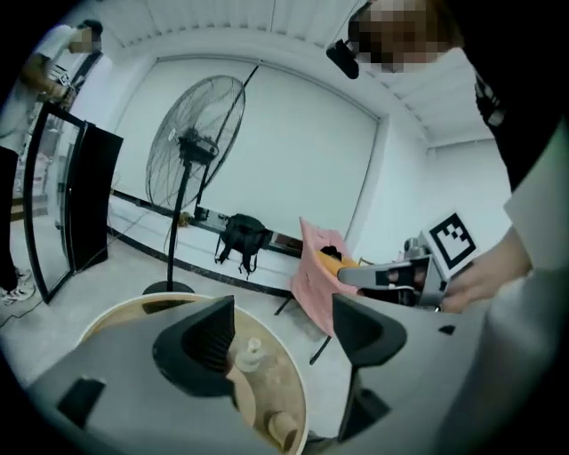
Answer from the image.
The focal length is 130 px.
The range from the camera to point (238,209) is 1.353 metres.
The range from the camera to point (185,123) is 0.476 metres.
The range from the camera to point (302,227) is 1.019 metres.
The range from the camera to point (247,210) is 1.365 metres.
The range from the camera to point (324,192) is 1.418 metres.
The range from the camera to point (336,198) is 1.446 metres.
